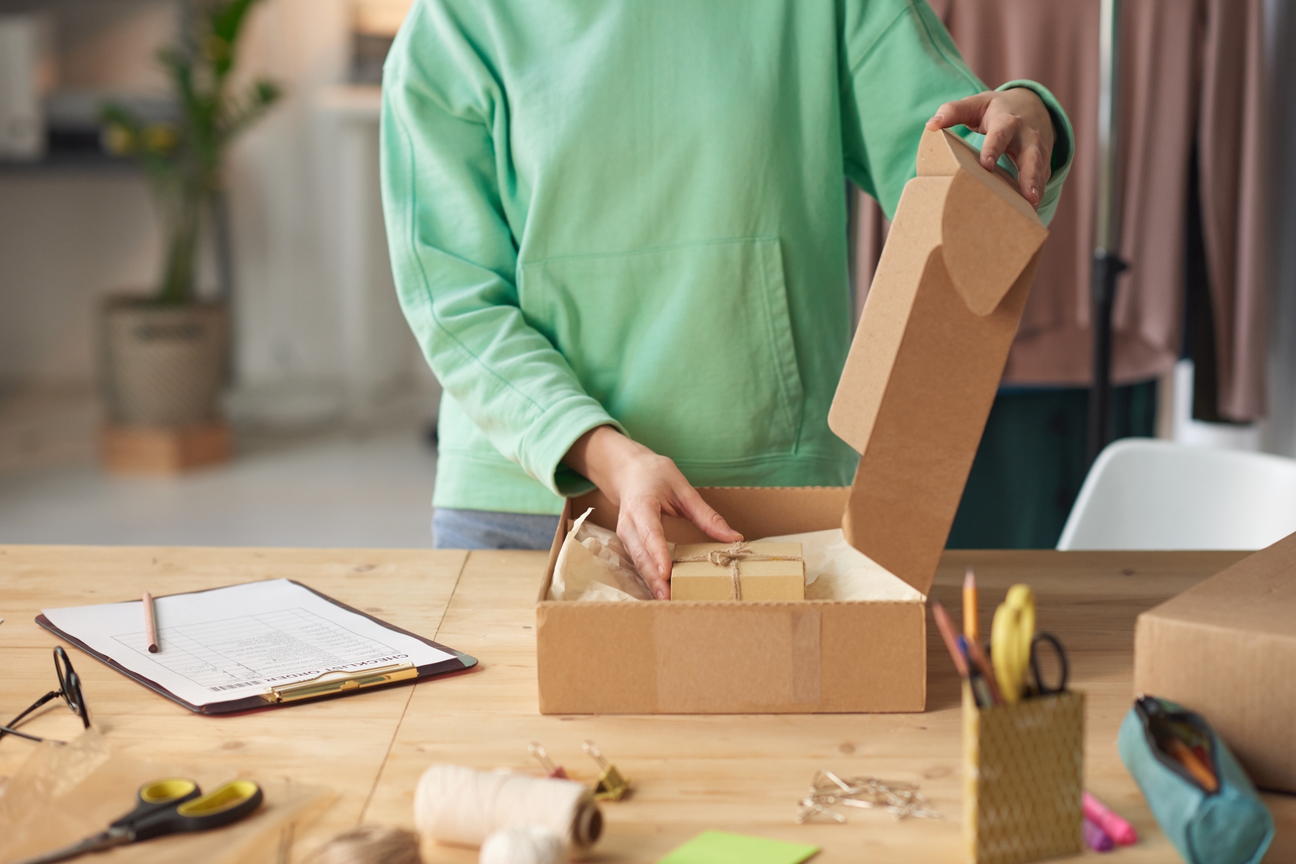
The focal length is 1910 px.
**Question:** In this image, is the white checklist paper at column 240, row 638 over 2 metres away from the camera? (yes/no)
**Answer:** No

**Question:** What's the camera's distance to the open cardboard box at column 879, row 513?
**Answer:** About 1.32 metres.

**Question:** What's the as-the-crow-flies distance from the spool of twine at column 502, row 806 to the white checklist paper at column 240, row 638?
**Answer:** roughly 0.38 metres

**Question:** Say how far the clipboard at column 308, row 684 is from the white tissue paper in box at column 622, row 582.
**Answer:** About 0.23 metres.

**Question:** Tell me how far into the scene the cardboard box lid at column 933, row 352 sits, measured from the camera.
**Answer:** It's about 1.28 metres away.

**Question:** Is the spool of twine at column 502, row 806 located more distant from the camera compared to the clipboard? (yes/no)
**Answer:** No

